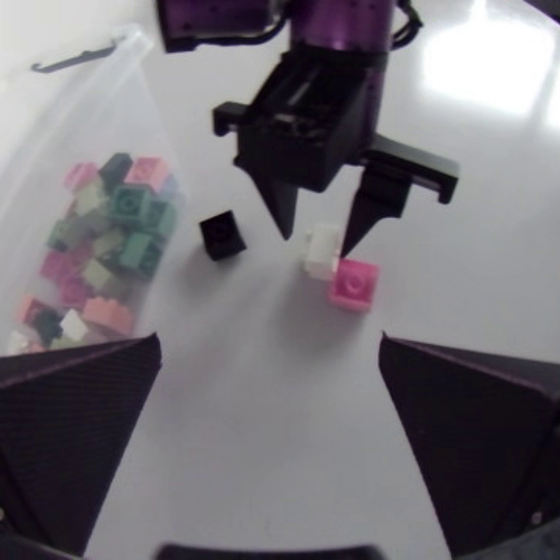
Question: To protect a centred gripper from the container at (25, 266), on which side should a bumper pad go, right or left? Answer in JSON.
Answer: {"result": "left"}

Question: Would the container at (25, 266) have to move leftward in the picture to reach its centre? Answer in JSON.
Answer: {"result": "no"}

